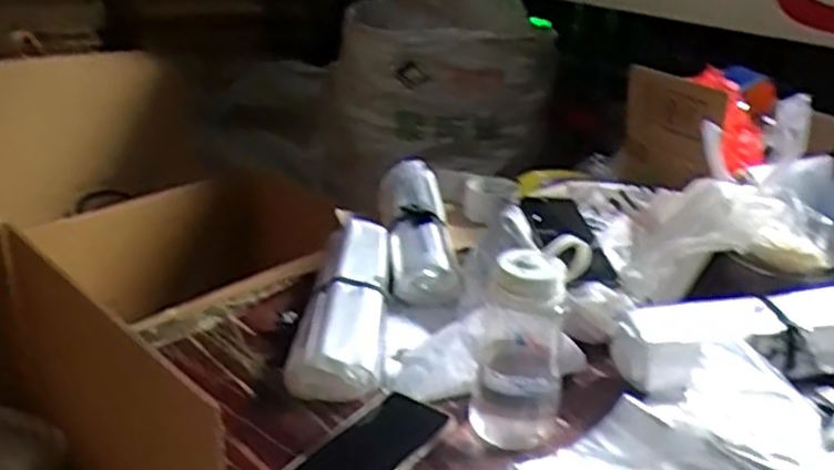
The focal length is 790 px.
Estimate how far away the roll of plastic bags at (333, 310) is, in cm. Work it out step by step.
Edges: (352, 217), (337, 402)
Real size ~ 20.6 cm
Size in the image = sqrt((352 - 337)**2 + (402 - 217)**2) = 186 px
Depth = focal length * real size / size in the image = 790 * 20.6 / 186 = 87.5 cm
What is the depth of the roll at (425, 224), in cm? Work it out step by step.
Edges: (406, 159), (432, 306)
Real size ~ 19.6 cm
Size in the image = sqrt((432 - 406)**2 + (306 - 159)**2) = 149 px
Depth = focal length * real size / size in the image = 790 * 19.6 / 149 = 103.9 cm
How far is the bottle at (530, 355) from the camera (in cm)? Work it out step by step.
Edges: (562, 235), (515, 449)
Real size ~ 20.1 cm
Size in the image = sqrt((562 - 515)**2 + (449 - 235)**2) = 219 px
Depth = focal length * real size / size in the image = 790 * 20.1 / 219 = 72.5 cm
